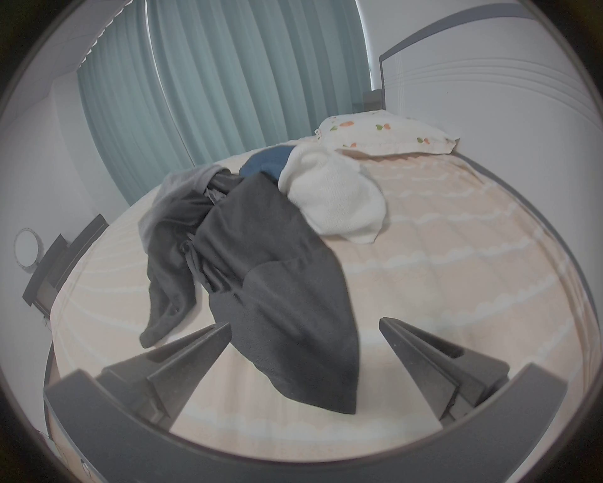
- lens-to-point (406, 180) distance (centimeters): 29.7
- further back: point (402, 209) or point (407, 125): point (407, 125)
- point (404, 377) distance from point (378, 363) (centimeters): 2.4
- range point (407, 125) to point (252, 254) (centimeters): 54.8
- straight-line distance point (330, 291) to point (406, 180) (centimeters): 30.7
